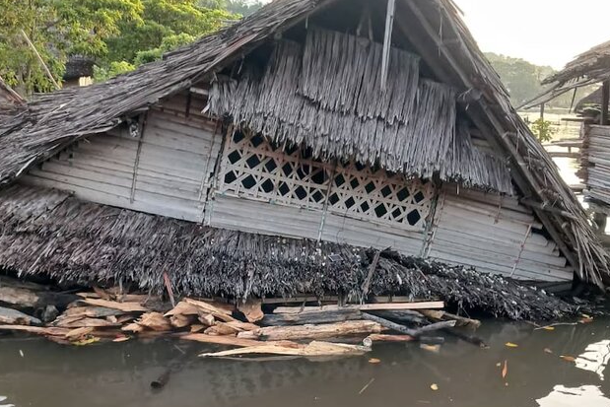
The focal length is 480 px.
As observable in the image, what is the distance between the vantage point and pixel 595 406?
211 inches

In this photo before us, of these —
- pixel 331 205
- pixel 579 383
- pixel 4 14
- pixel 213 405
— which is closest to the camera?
pixel 213 405

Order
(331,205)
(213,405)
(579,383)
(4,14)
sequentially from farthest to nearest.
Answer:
1. (4,14)
2. (331,205)
3. (579,383)
4. (213,405)

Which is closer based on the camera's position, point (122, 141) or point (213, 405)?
point (213, 405)

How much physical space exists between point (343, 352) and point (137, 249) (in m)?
2.96

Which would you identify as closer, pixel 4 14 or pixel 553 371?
pixel 553 371

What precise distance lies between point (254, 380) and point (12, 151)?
4.57m

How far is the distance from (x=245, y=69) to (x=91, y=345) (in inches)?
158

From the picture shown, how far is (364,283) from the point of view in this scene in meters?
6.68

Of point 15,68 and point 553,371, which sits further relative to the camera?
point 15,68

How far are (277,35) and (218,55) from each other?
86 cm

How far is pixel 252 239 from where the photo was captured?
6815 mm

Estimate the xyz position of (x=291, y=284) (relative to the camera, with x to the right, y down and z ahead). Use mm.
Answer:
(-183, 1074, 6433)

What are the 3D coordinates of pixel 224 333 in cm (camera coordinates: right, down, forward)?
(-104, 167, 624)

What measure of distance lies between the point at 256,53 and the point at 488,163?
3.74 metres

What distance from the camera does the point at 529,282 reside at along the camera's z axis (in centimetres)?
785

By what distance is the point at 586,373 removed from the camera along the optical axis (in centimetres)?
615

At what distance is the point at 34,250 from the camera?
19.9 feet

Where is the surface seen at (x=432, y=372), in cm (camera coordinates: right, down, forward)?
(156, 207, 597)

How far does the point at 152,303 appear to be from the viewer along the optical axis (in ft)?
21.0

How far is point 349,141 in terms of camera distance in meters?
6.45

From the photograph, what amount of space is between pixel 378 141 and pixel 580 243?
3.50m

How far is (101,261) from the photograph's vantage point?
6.06m
